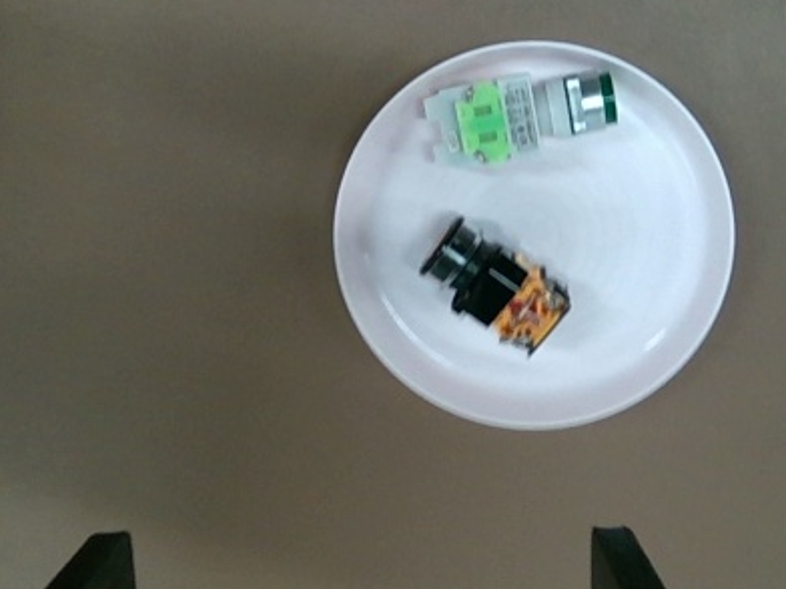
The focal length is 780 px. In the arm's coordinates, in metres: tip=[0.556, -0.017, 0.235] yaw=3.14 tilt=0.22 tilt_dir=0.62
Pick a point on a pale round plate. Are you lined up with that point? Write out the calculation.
Pale round plate: at (654, 243)
Going straight down, the gripper lands at: (463, 284)
Gap right in the image ≈ 0.088 m
Gap up in the image ≈ 0.017 m
Image right, in the arm's axes = (cos(yaw), sin(yaw)) = (cos(3.14), sin(3.14)) = (-1.000, 0.002)
Image up, in the arm's axes = (-sin(yaw), cos(yaw)) = (-0.002, -1.000)
Move = gap right · image right + gap up · image up = 0.088 · (-1.000, 0.002) + 0.017 · (-0.002, -1.000) = (-0.088, -0.017) m
Goal = tip + move = (0.556, -0.017) + (-0.088, -0.017) = (0.468, -0.034) m
Length of the move = √((-0.088)² + (-0.017)²) = 0.090 m
Lined up (within 0.02 m)? 0.090 ≥ 0.02, so no
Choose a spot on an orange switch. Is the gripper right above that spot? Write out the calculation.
Orange switch: at (494, 289)
Going straight down, the gripper lands at: (463, 284)
Gap right in the image ≈ 0.015 m
Gap up in the image ≈ -0.001 m
Image right, in the arm's axes = (cos(yaw), sin(yaw)) = (cos(3.14), sin(3.14)) = (-1.000, 0.002)
Image up, in the arm's axes = (-sin(yaw), cos(yaw)) = (-0.002, -1.000)
Move = gap right · image right + gap up · image up = 0.015 · (-1.000, 0.002) + (-0.001) · (-0.002, -1.000) = (-0.015, 0.001) m
Goal = tip + move = (0.556, -0.017) + (-0.015, 0.001) = (0.541, -0.016) m
Length of the move = √((-0.015)² + 0.001²) = 0.015 m
Lined up (within 0.02 m)? 0.015 < 0.02, so yes
